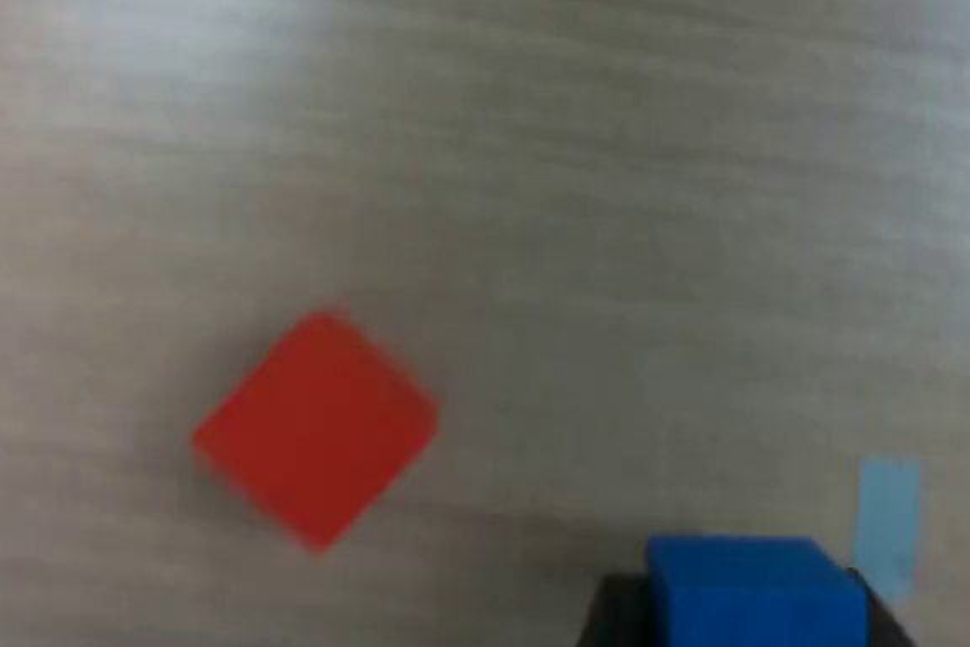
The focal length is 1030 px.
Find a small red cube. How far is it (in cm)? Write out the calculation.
Location: (327, 422)
Opposite edges: (255, 369), (384, 489)
Size in pixels = sqrt((384 - 255)^2 + (489 - 369)^2) = 176 px
True size ≈ 2.5 cm
Distance = focal length * true size / size in pixels = 1030 * 2.5 / 176 = 14.6 cm
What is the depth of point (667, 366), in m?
0.174
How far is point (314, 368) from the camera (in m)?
0.146
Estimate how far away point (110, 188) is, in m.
0.169
